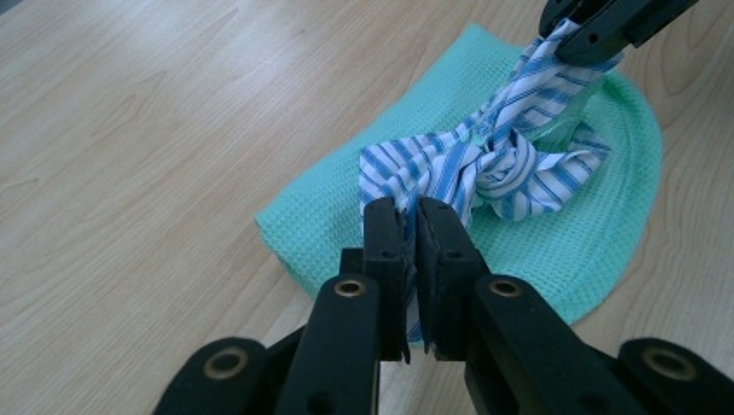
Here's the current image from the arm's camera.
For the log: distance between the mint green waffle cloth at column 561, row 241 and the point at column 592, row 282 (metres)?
0.020 m
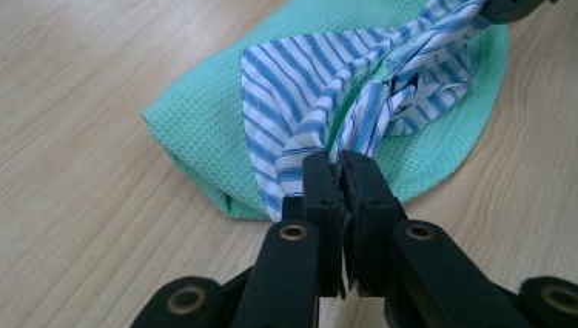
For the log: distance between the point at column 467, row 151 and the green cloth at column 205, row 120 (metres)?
0.117 m
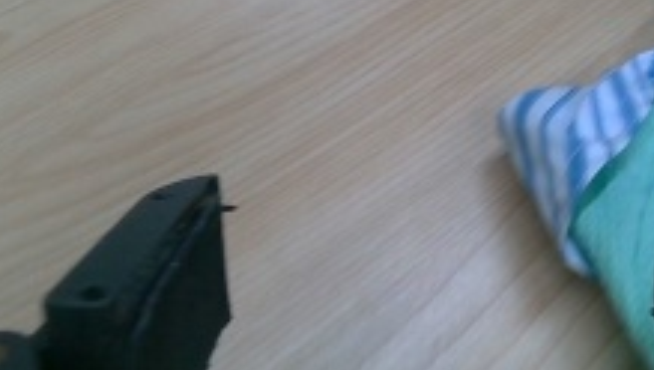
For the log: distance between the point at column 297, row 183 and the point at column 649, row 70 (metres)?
0.100 m
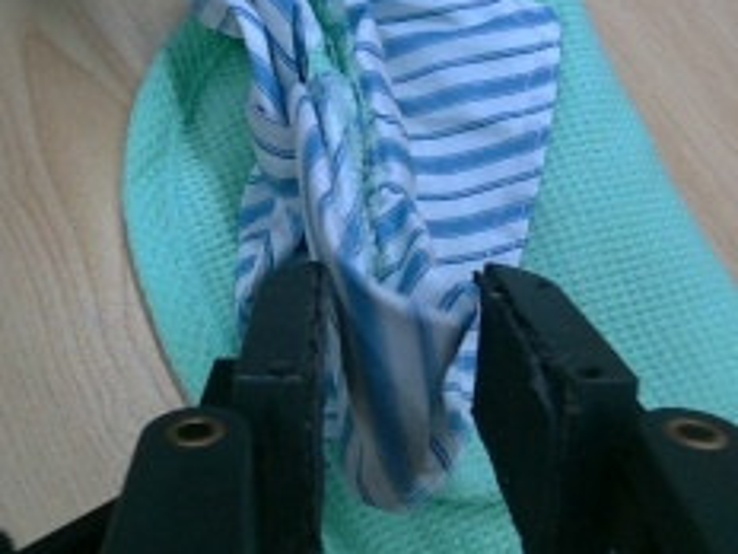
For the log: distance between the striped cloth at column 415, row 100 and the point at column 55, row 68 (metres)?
0.087 m
